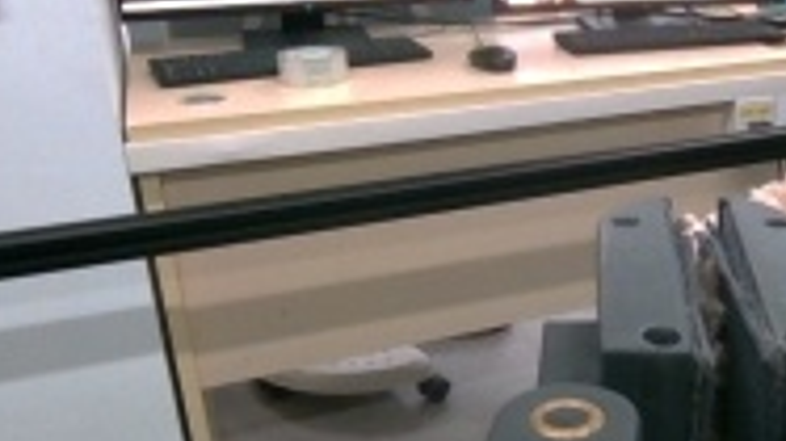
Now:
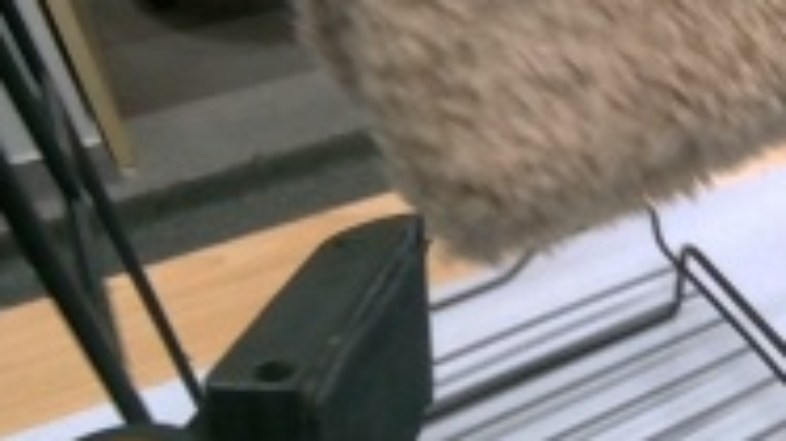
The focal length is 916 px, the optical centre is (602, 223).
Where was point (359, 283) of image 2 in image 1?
on the gripper
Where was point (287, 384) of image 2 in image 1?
on the gripper
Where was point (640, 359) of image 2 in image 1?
out of view
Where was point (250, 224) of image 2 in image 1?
out of view
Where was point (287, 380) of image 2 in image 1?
on the gripper
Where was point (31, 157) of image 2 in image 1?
out of view
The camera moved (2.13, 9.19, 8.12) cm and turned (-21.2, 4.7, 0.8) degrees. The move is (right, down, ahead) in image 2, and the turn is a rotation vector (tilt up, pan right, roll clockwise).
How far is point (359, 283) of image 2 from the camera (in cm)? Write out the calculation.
Match in image 1: it moves with the camera, so can't triangulate
Depth by eye ≈ 8.8 cm
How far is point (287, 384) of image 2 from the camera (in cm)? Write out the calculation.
Match in image 1: it moves with the camera, so can't triangulate
Depth by eye ≈ 7.2 cm
